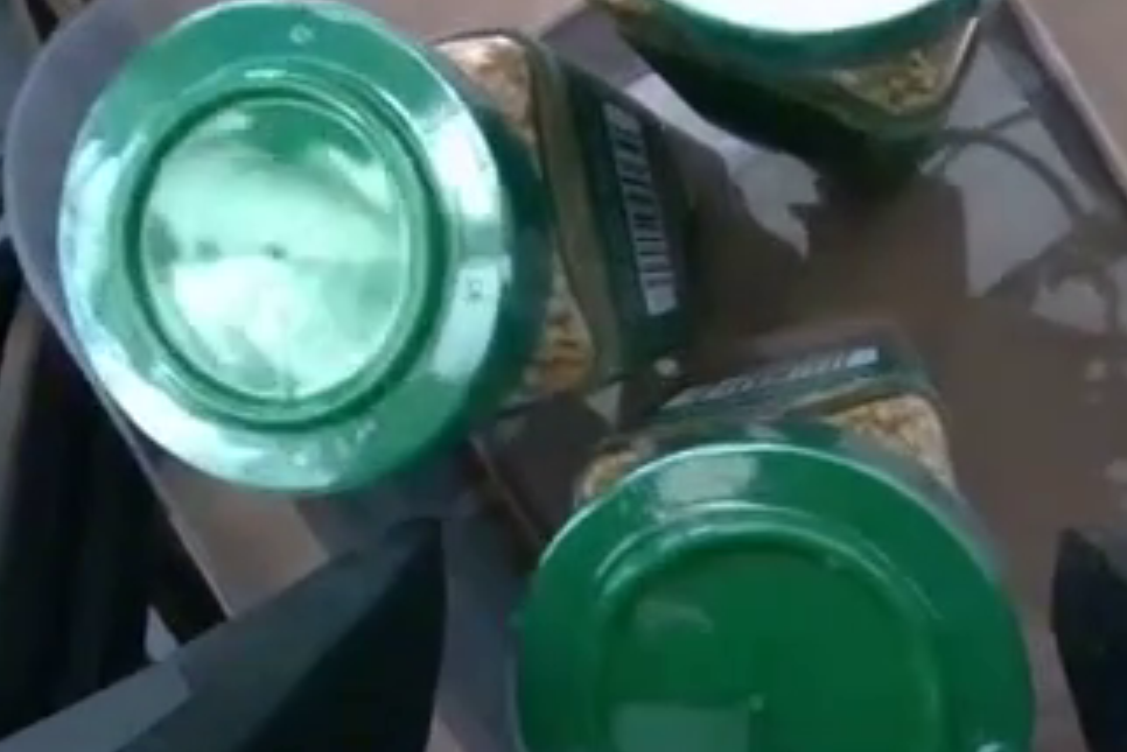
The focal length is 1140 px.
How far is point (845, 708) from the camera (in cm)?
9.2
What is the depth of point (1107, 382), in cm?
19.8
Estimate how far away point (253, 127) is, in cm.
10.4
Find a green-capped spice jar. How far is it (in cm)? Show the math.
Pixel: (775, 711)
Edge pixels: (523, 746), (998, 588)
Size in the image = √((998 - 523)² + (746 - 588)²) = 501 px
Actual size ≈ 4.2 cm
Distance = focal length · actual size / size in the image = 1140 · 4.2 / 501 = 9.6 cm
